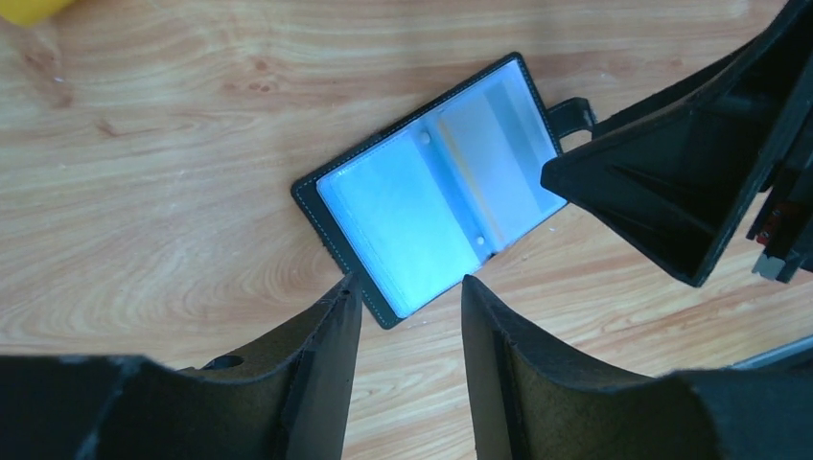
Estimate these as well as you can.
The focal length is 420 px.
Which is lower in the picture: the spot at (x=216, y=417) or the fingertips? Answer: the spot at (x=216, y=417)
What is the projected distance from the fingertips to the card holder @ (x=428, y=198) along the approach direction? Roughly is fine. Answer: 3 inches
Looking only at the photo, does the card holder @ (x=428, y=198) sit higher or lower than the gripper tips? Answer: higher
